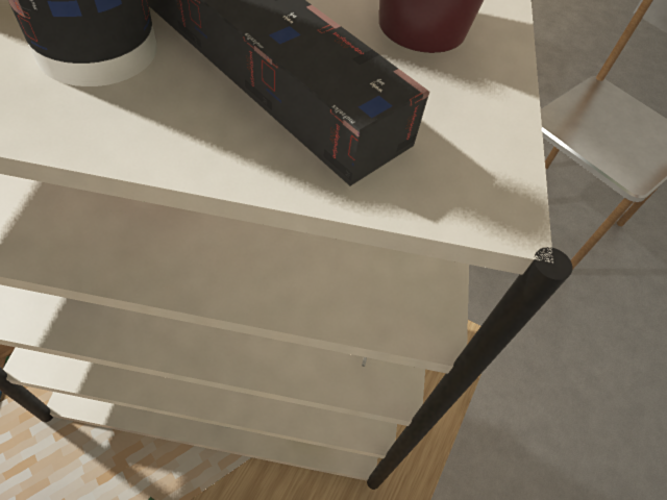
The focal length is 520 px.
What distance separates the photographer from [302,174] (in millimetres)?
264

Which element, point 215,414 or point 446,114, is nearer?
point 446,114

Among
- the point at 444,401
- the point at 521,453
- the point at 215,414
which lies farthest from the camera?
the point at 521,453

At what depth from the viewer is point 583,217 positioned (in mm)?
2090

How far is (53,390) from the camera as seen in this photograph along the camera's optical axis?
0.605m

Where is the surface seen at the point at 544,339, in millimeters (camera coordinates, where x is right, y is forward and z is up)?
(722, 1764, -305)

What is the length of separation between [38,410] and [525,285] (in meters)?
0.680

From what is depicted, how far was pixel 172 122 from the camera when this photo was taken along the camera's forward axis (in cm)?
27.7

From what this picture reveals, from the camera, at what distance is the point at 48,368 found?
0.612 m

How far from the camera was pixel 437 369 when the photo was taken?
14.57 inches

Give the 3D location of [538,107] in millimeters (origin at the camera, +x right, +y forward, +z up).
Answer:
(123, 311, 86)

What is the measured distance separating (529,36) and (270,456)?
1.971ft

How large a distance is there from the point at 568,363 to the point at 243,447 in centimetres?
136.2

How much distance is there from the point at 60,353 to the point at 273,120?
0.348 meters

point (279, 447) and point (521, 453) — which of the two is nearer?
point (279, 447)

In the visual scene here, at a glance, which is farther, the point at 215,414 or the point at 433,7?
the point at 215,414

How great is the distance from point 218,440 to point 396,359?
0.443 metres

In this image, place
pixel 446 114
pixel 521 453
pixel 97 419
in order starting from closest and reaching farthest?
1. pixel 446 114
2. pixel 97 419
3. pixel 521 453

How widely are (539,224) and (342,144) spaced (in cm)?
10.7

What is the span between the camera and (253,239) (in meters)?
0.407

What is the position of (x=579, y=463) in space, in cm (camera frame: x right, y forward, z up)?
(73.7, 154.2, -63.7)

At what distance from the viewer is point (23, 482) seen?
2.224 ft

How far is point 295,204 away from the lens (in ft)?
0.830
